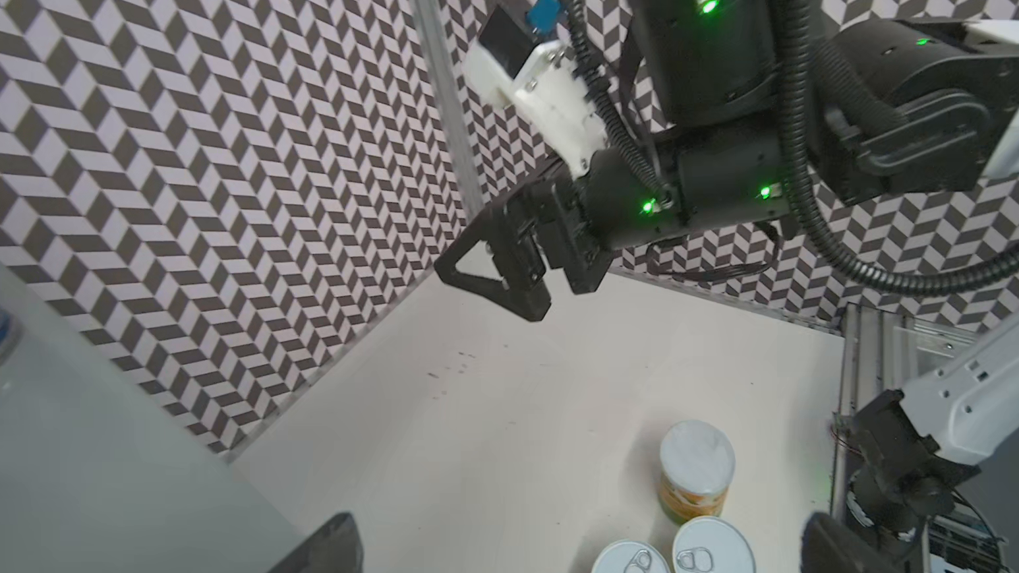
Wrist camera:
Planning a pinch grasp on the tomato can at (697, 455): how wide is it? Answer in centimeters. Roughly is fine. 7 centimeters.
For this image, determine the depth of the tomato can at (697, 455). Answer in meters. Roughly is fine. 0.46 meters.
